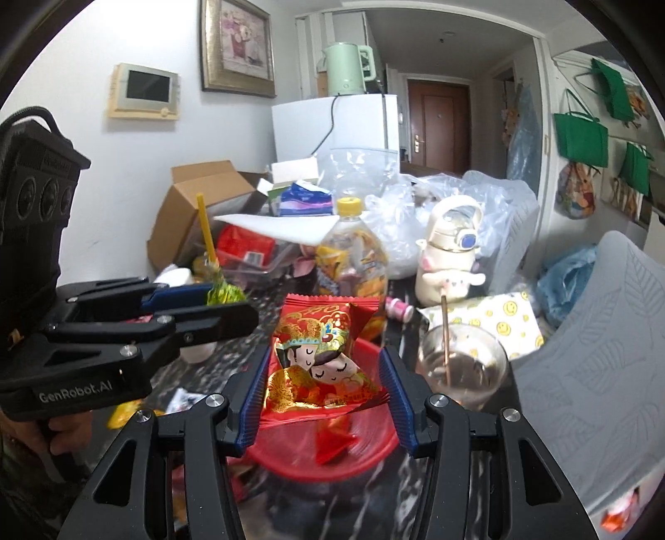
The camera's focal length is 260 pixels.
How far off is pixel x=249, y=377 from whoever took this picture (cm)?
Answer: Looks like 8.9 cm.
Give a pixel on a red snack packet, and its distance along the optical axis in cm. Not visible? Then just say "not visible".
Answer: x=322, y=362, 9.7 cm
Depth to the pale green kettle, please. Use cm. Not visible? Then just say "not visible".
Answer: It's roughly 72.3 cm from the lens.
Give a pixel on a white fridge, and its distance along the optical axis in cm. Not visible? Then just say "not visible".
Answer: x=337, y=125, 82.9 cm
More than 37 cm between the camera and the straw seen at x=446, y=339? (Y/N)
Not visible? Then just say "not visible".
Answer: N
